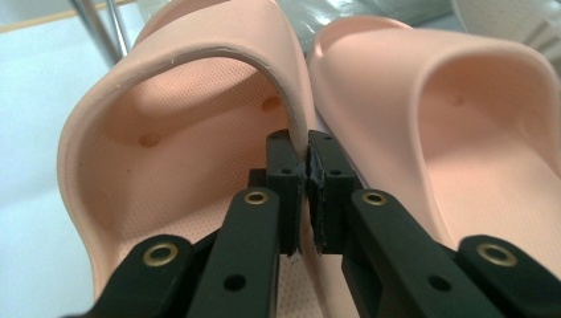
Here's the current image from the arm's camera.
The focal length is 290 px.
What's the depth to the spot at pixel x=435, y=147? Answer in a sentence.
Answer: The camera sees the spot at pixel x=435, y=147 at a depth of 0.186 m.
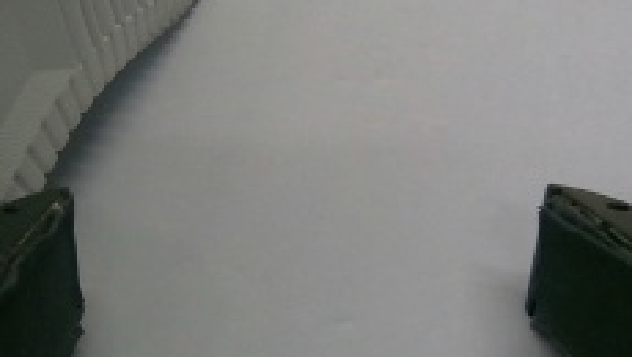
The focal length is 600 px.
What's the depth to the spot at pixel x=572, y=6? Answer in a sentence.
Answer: The camera sees the spot at pixel x=572, y=6 at a depth of 0.163 m.
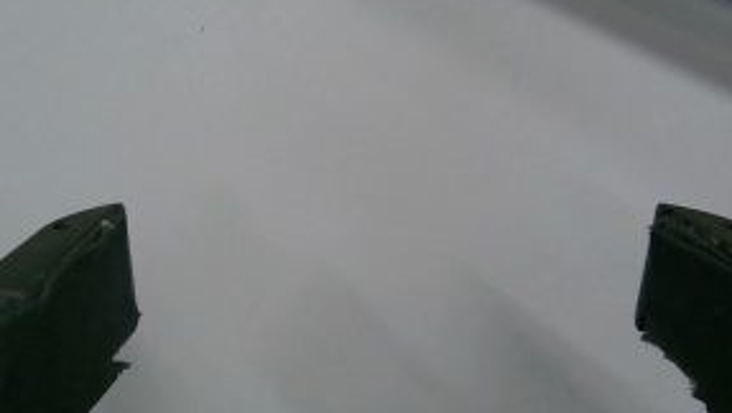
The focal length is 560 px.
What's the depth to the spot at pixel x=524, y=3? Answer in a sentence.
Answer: The camera sees the spot at pixel x=524, y=3 at a depth of 0.178 m.
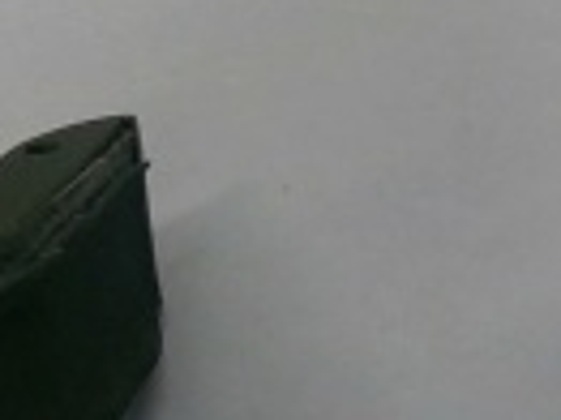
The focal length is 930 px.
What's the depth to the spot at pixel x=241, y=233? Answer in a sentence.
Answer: The camera sees the spot at pixel x=241, y=233 at a depth of 0.111 m.
